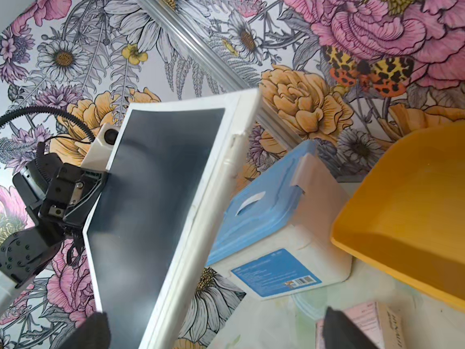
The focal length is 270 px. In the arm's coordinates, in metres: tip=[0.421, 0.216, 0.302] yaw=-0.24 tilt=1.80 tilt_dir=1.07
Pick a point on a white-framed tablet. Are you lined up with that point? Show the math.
White-framed tablet: pixel (181, 143)
Going straight down, the gripper lands: below the picture
Gap right in the picture ≈ 0.025 m
Gap up in the picture ≈ 0.077 m
Picture right, in the arm's axes = (cos(yaw), sin(yaw)) = (cos(-0.24), sin(-0.24)) = (0.971, -0.238)
Picture up, in the arm's axes = (-sin(yaw), cos(yaw)) = (0.238, 0.971)
Move = gap right * picture right + gap up * picture up = 0.025 * (0.971, -0.238) + 0.077 * (0.238, 0.971) = (0.043, 0.069) m
Goal = tip + move = (0.421, 0.216) + (0.043, 0.069) = (0.464, 0.285) m
Distance to move = sqrt(0.043^2 + 0.069^2) = 0.081 m
Lined up (within 0.02 m)? 0.081 >= 0.02, so no
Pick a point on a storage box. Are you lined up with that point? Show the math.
Storage box: pixel (276, 254)
Going straight down, the gripper lands: below the picture
Gap right in the picture ≈ -0.039 m
Gap up in the picture ≈ 0.403 m
Picture right, in the arm's axes = (cos(yaw), sin(yaw)) = (cos(-0.24), sin(-0.24)) = (0.971, -0.238)
Picture up, in the arm's axes = (-sin(yaw), cos(yaw)) = (0.238, 0.971)
Move = gap right * picture right + gap up * picture up = -0.039 * (0.971, -0.238) + 0.403 * (0.238, 0.971) = (0.058, 0.401) m
Goal = tip + move = (0.421, 0.216) + (0.058, 0.401) = (0.479, 0.617) m
Distance to move = sqrt(0.058^2 + 0.401^2) = 0.405 m
Lined up (within 0.02 m)? 0.405 >= 0.02, so no
